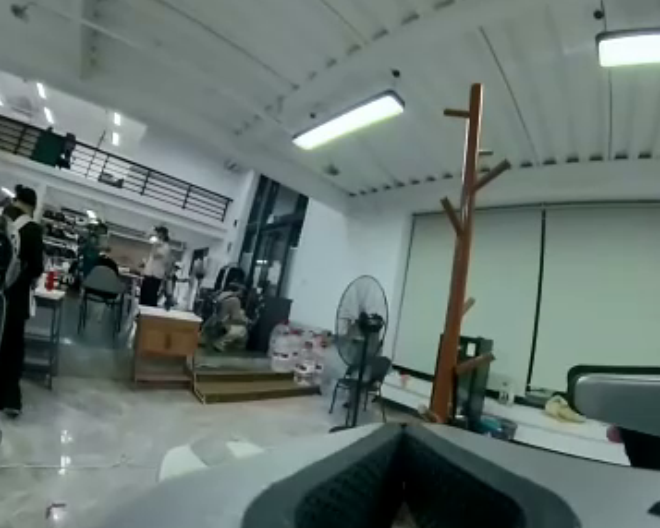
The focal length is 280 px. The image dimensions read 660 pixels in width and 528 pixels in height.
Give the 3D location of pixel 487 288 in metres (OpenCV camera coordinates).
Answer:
(1.772, 0.272, 2.835)

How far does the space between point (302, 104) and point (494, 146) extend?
6.366 feet

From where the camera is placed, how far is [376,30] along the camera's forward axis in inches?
63.01

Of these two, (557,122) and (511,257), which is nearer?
(557,122)

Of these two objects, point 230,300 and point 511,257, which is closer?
point 511,257

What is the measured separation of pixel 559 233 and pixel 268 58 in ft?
10.656

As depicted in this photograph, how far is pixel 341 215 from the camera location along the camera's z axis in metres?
4.845

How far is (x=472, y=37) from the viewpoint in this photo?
139.2 cm

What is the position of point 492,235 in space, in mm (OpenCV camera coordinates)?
(1894, -371, 2929)

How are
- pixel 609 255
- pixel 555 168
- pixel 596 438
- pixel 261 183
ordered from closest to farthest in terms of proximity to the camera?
pixel 596 438, pixel 609 255, pixel 555 168, pixel 261 183

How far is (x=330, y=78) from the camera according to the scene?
2139 mm

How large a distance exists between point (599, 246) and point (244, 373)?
4111 mm

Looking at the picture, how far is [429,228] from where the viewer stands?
3646 millimetres

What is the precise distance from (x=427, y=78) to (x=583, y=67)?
3.737ft

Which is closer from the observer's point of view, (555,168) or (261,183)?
(555,168)

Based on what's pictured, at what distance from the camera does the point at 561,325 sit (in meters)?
2.119

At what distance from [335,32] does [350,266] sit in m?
3.159

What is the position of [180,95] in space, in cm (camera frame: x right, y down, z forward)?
(-167.0, -179.2, 275.4)

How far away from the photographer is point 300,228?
591.0 cm

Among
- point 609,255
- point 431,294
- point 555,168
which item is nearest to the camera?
point 609,255

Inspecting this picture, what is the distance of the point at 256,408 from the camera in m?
2.626

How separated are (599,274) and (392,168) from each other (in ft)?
8.876

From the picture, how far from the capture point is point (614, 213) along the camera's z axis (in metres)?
1.906
